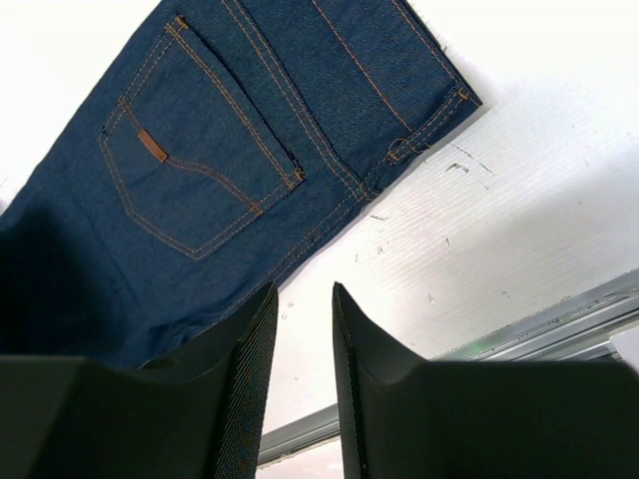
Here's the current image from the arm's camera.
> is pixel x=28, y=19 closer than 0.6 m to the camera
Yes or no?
Yes
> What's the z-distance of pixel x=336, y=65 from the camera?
About 0.266 m from the camera.
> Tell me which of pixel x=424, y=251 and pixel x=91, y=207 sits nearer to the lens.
Going with pixel x=424, y=251.
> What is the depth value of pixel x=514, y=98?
0.251 m, roughly.
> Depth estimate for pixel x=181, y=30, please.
That's 0.290 m.
